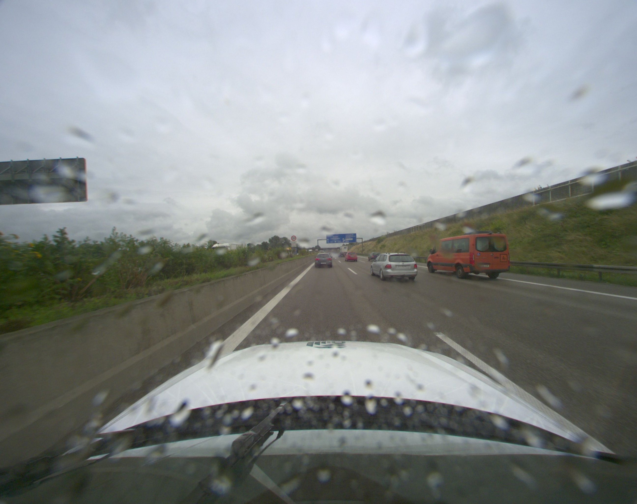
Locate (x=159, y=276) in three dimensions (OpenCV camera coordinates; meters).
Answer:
(-4.13, 0.64, 6.01)

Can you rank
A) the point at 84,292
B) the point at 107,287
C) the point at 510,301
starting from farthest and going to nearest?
the point at 510,301 → the point at 107,287 → the point at 84,292

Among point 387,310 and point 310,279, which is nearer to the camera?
point 387,310

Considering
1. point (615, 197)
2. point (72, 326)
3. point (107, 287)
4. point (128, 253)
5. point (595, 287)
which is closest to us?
point (72, 326)

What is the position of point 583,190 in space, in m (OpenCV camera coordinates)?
(25.47, -5.79, 23.34)

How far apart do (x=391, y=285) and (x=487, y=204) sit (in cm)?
3620

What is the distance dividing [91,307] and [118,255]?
3.00 m

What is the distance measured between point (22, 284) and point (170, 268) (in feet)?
13.5

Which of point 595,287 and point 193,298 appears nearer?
point 193,298

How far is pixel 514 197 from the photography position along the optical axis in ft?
105

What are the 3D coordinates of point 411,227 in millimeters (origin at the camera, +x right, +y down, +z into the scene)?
(26628, -6807, 71880)

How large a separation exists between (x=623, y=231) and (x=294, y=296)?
2154 cm

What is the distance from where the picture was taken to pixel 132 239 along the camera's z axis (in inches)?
208

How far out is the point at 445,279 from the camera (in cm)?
1236

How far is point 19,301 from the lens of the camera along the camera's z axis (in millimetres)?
3030

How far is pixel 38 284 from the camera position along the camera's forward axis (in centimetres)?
284

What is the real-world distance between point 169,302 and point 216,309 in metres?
1.47

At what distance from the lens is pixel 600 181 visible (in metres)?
21.9

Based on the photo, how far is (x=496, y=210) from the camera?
35.3m

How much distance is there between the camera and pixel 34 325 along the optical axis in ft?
6.99

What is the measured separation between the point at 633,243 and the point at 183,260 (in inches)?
933

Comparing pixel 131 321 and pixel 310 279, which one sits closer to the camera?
pixel 131 321

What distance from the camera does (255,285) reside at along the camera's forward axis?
785cm
